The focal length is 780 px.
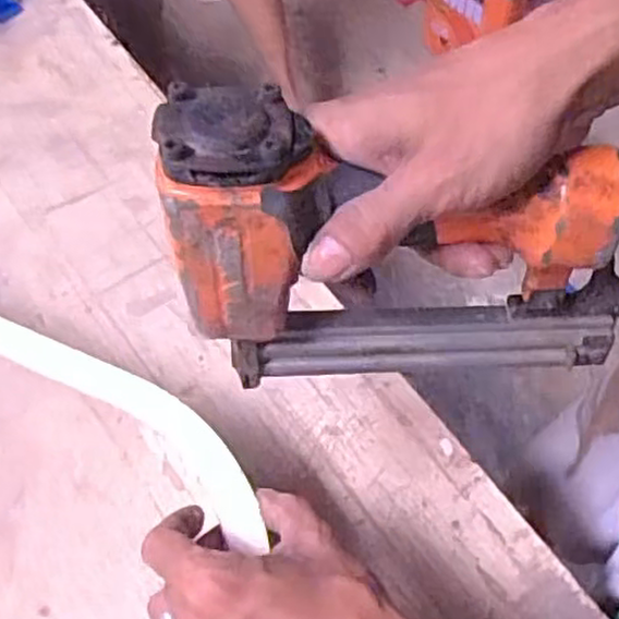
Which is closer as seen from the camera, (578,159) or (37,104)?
(578,159)

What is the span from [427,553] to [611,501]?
9.62 inches

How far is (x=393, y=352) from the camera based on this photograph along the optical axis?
0.415m

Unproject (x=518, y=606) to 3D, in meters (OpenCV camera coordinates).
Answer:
(0.134, 0.191, 0.481)

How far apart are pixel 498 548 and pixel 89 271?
0.367m

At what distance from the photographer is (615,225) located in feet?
1.079

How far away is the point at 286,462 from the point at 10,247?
0.920 feet

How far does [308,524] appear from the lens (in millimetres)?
386

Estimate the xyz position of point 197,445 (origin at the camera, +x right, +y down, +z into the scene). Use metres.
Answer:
(-0.062, 0.078, 0.445)

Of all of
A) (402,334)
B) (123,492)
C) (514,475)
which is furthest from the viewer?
(514,475)

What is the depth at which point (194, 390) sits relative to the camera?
22.45 inches

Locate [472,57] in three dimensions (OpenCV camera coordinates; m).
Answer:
(0.062, -0.094, 0.297)

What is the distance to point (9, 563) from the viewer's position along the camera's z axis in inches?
20.08

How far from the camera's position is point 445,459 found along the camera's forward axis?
53.4 centimetres

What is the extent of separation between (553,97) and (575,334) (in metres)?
0.161

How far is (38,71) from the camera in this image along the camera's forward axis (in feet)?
2.374

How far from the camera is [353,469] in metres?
0.535

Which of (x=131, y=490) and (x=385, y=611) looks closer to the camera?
(x=385, y=611)

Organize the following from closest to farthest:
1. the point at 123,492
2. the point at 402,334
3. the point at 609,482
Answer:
the point at 402,334
the point at 123,492
the point at 609,482

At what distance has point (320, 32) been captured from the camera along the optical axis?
191.6cm

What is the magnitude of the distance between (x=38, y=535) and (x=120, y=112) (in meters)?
0.364

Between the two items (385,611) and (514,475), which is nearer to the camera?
(385,611)

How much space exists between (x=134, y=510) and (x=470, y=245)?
30.8 cm
